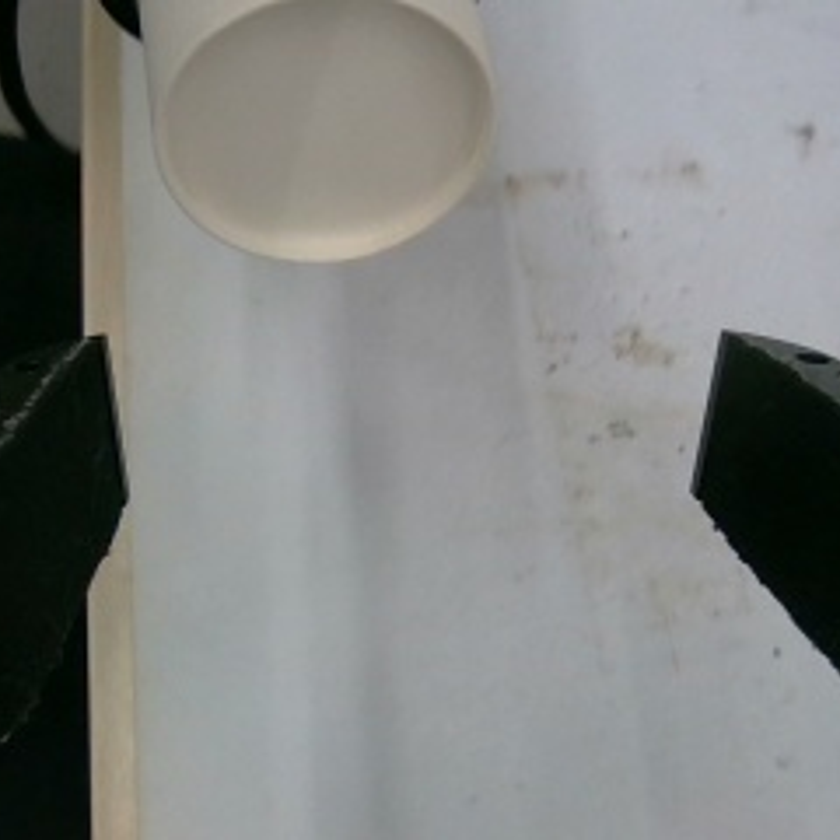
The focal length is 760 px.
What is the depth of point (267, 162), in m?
0.124
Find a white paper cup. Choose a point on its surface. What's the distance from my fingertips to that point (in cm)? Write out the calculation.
Where the fingertips would meet: at (409, 463), depth ~ 11.2 cm
White paper cup: at (320, 96), depth ~ 11.5 cm
Forward = object depth - fingertip depth = 11.5 - 11.2 = 0.3 cm
Right of the fingertips ~ -1.3 cm
Down from the fingertips ~ -5.5 cm
Total distance = sqrt(forward**2 + right**2 + down**2) = sqrt(0.3**2 + (-1.3)**2 + (-5.5)**2) = 5.7 cm
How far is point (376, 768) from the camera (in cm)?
22.4
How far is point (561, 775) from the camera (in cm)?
22.5
